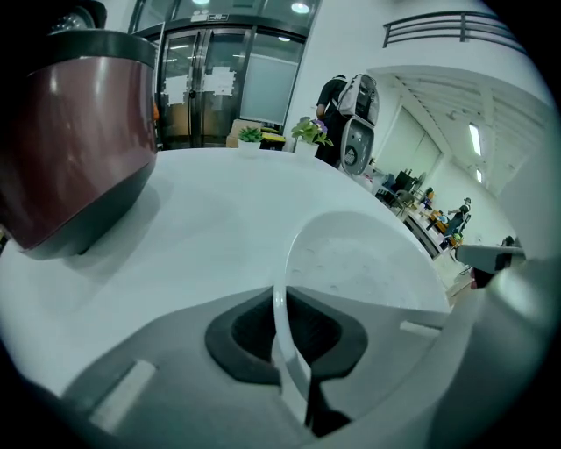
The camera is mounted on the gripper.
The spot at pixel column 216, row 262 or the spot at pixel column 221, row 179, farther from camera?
the spot at pixel column 221, row 179
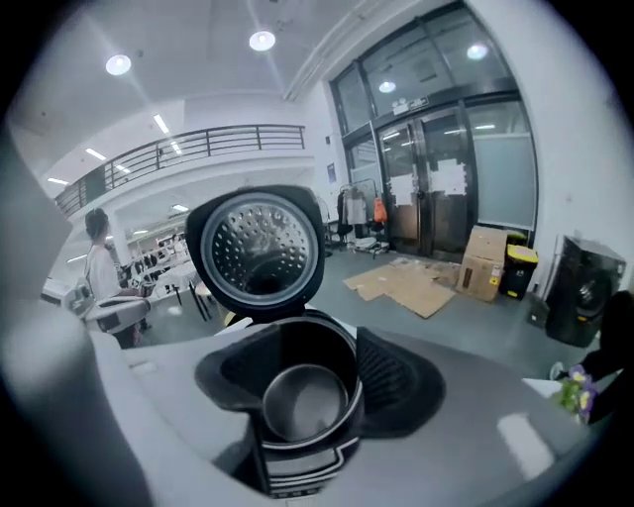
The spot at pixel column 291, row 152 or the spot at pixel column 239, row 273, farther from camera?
the spot at pixel column 291, row 152
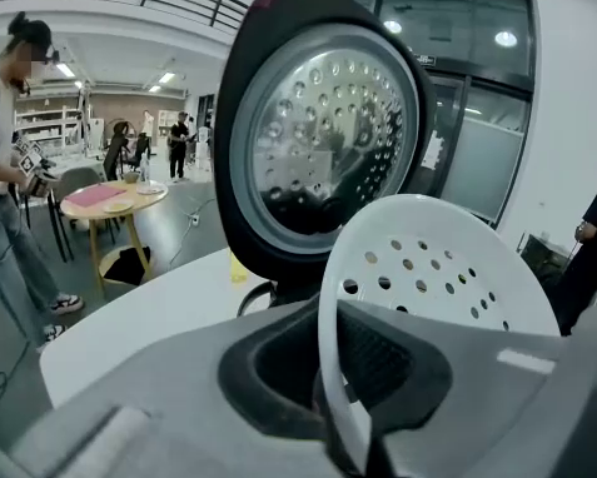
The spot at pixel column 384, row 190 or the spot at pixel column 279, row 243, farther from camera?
the spot at pixel column 384, row 190
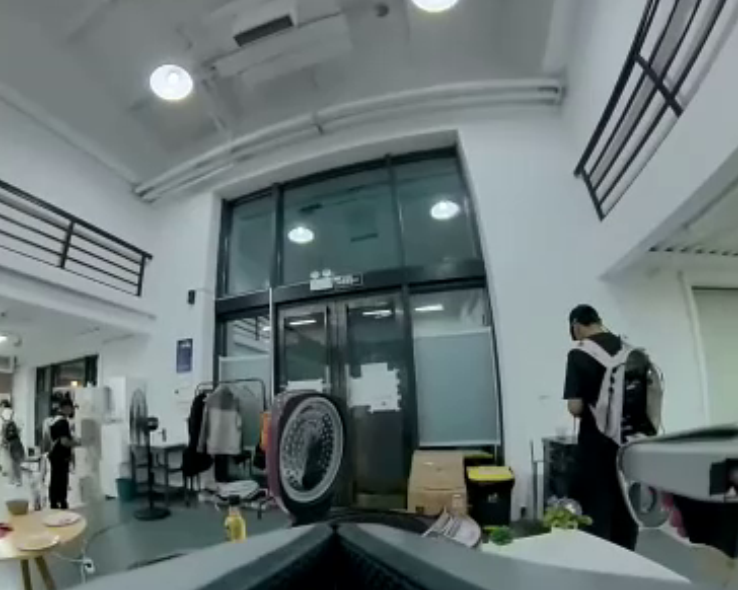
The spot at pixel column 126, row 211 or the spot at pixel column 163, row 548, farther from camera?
the spot at pixel column 126, row 211
